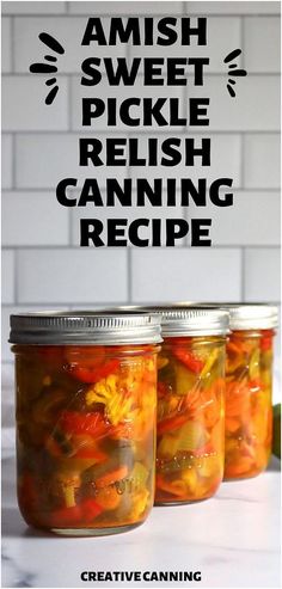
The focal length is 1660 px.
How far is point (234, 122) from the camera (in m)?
1.453
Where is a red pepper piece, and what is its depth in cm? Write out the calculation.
Location: (84, 423)
Edge pixels: (60, 419), (110, 427)
Span in the image = sqrt((110 - 60)^2 + (427 - 419)^2) = 51 px
True span ≈ 3.0 cm
Depth = focal length * true span / span in the image = 1660 * 3.0 / 51 = 97.6 cm
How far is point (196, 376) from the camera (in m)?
1.067
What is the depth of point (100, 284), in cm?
144.7
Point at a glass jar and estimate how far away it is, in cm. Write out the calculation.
Location: (86, 419)
Edge pixels: (86, 314), (86, 534)
Span in the image = 534 - 314 = 220 px
True span ≈ 13.0 cm
Depth = focal length * true span / span in the image = 1660 * 13.0 / 220 = 98.1 cm
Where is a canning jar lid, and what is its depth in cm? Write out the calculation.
Location: (85, 329)
Edge pixels: (11, 327), (160, 329)
Span in the image = sqrt((160 - 11)^2 + (329 - 327)^2) = 149 px
True span ≈ 8.8 cm
Depth = focal length * true span / span in the image = 1660 * 8.8 / 149 = 98.0 cm
